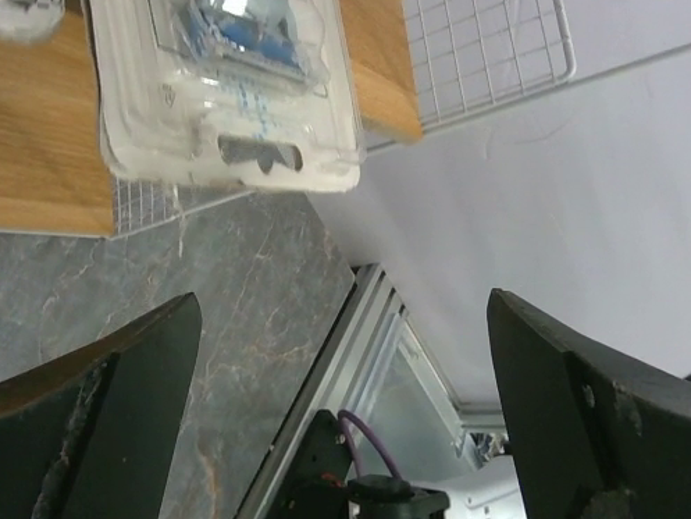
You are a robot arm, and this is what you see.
I'm wondering how far the point at (67, 241) is from the point at (363, 351). Answer in centimeters.
Answer: 35.9 cm.
From where this photo was taken, how far away is the point at (67, 241)? Answer in centimeters.
Answer: 36.5 cm.
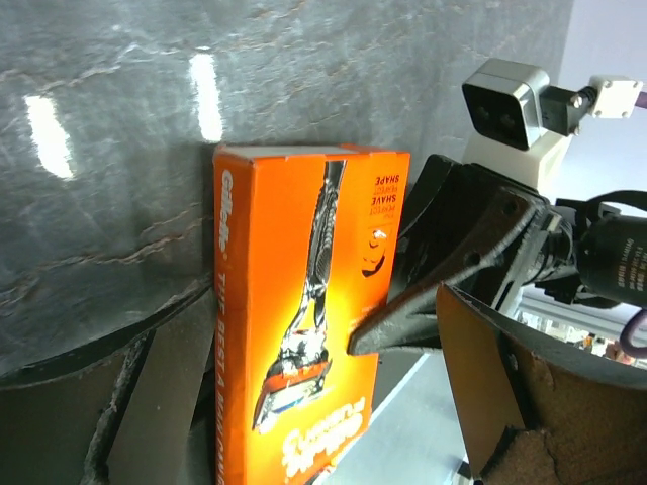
I'm wondering how far the point at (503, 280) is from the point at (201, 79). Answer in centimeters.
Answer: 17.9 cm.
From where this photo was taken, how far away is the point at (503, 280)? Answer in centimeters.
Answer: 21.7 cm.
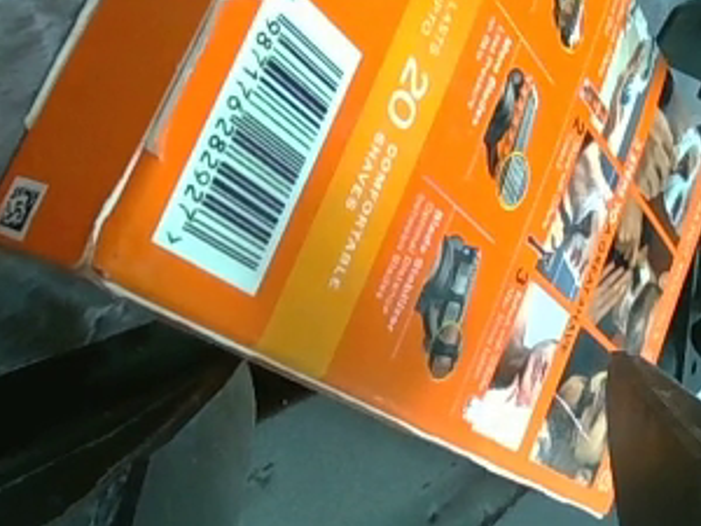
I'm wondering how far the point at (15, 391) is from the point at (328, 501). Answer in centimeters.
Answer: 7.4 cm.
From where this photo was taken, how far away is the point at (681, 466)? Answer in centimeters.
Answer: 10.1 cm.
